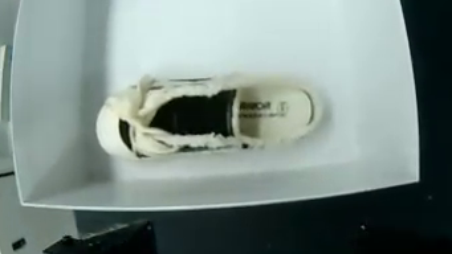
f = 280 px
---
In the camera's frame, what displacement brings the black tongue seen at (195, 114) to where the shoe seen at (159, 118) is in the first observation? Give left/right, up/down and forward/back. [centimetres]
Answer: Left 4.0 centimetres; down 0.4 centimetres; forward 0.4 centimetres
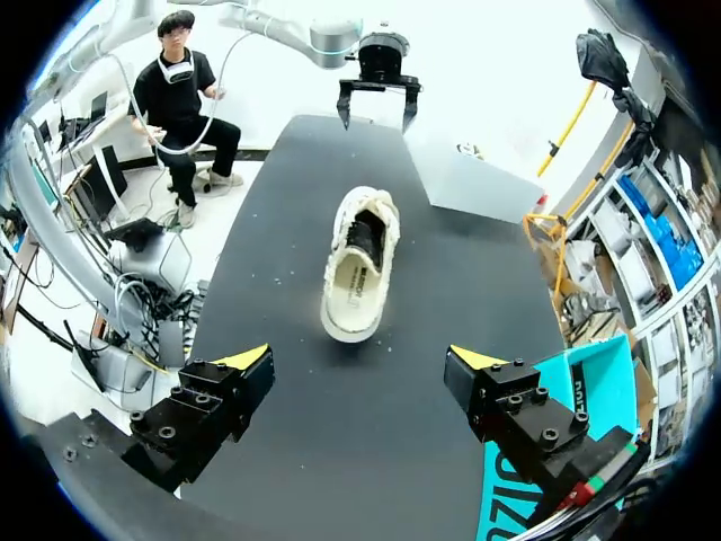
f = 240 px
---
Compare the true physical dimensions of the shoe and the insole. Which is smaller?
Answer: The insole
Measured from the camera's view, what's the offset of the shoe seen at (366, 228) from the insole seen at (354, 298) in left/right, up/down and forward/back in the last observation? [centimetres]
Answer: Right 1.6 centimetres; up 9.3 centimetres; forward 3.4 centimetres
